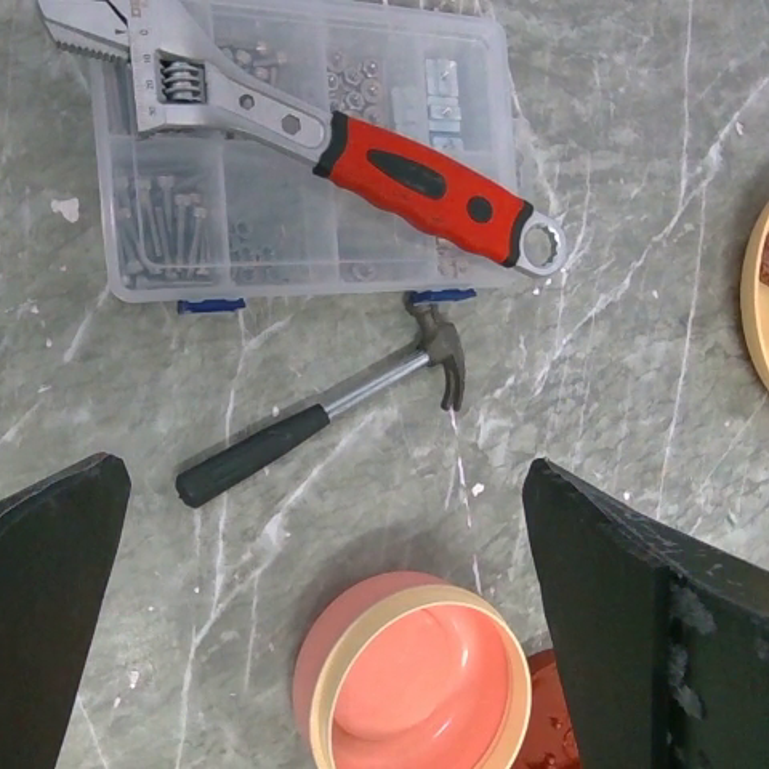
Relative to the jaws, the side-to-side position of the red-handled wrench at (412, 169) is 0.03 m right.
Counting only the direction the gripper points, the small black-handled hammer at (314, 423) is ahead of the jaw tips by 0.12 m.
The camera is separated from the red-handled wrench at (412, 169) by 0.31 m.
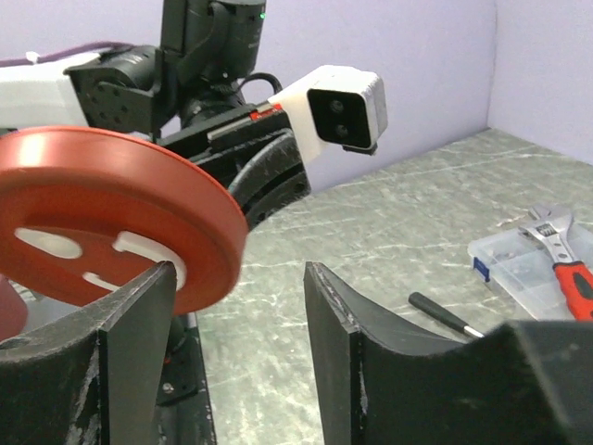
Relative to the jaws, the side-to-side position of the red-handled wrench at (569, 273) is 0.35 m right.
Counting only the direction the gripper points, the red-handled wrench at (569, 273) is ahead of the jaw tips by 0.15 m.
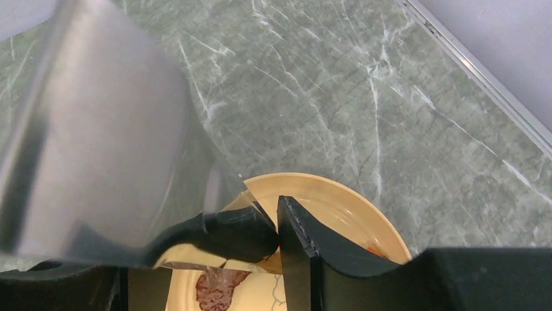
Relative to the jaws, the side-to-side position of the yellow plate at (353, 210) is 0.10 m right.
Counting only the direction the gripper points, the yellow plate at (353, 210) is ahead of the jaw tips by 0.08 m.
